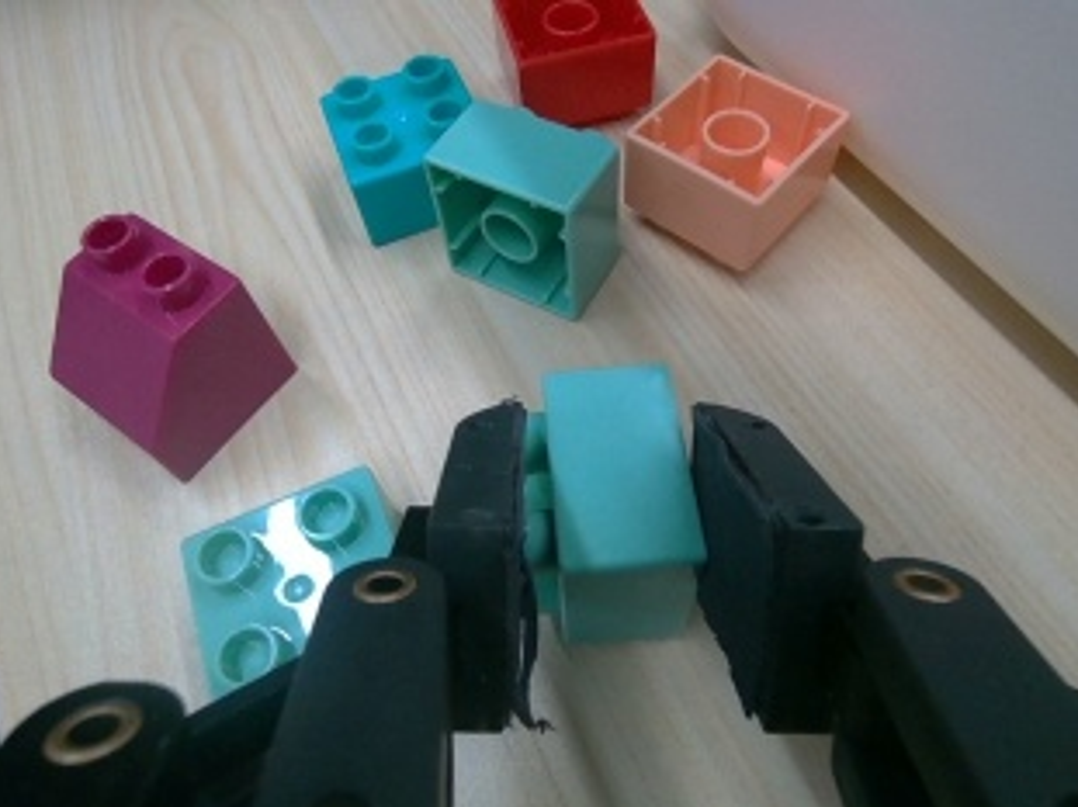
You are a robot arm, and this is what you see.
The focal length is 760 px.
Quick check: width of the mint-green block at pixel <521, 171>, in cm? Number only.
4.0
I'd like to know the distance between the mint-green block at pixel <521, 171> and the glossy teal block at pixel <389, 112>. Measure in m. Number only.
0.048
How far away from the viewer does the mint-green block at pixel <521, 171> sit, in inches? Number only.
5.3
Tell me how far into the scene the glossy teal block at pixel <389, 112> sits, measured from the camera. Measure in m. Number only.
0.164
